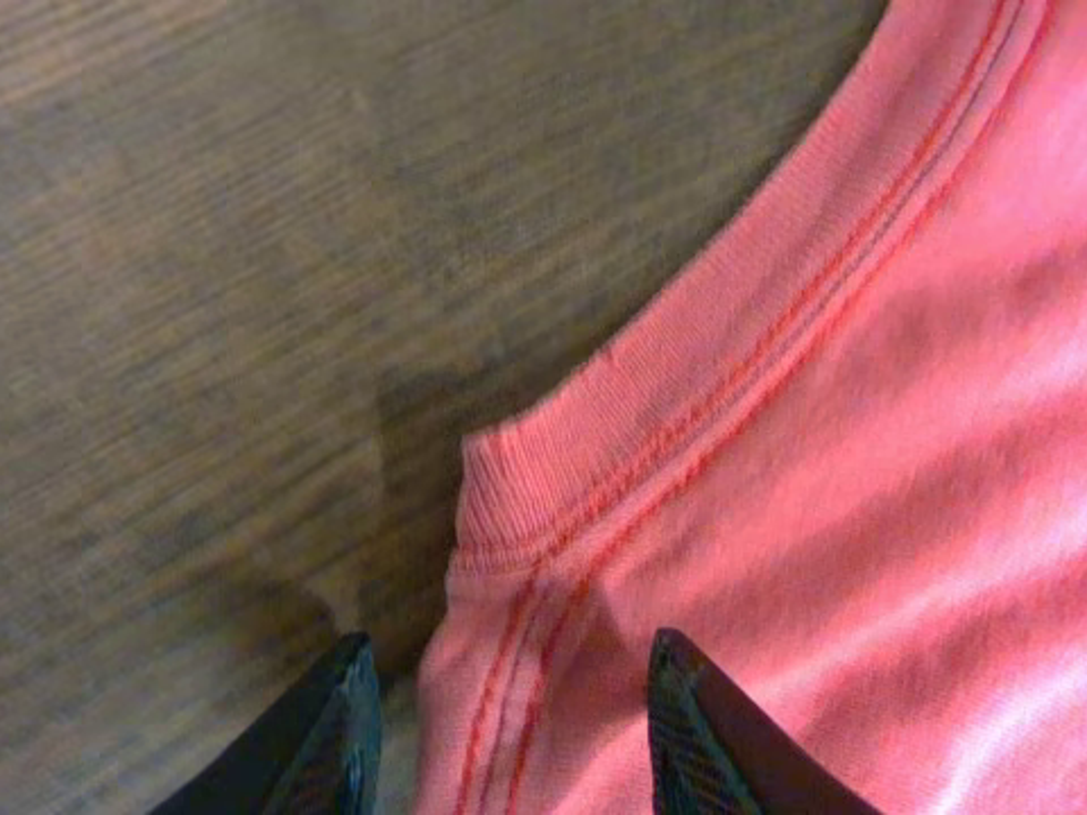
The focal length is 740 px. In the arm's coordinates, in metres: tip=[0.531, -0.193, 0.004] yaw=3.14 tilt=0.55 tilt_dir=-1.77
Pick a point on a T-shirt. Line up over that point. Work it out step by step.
T-shirt: at (875, 472)
Where the gripper would land: (506, 661)
Error right in the image ≈ 0.055 m
Error up in the image ≈ 0.025 m
Image right, in the arm's axes = (cos(yaw), sin(yaw)) = (cos(3.14), sin(3.14)) = (-1.000, 0.002)
Image up, in the arm's axes = (-sin(yaw), cos(yaw)) = (-0.002, -1.000)
Move = error right × image right + error up × image up = 0.055 × (-1.000, 0.002) + 0.025 × (-0.002, -1.000) = (-0.055, -0.025) m
New position = tip + move = (0.531, -0.193) + (-0.055, -0.025) = (0.476, -0.218) m
Distance to move = √((-0.055)² + (-0.025)²) = 0.060 m
Lined up already (within 0.02 m)? 0.060 ≥ 0.02, so no
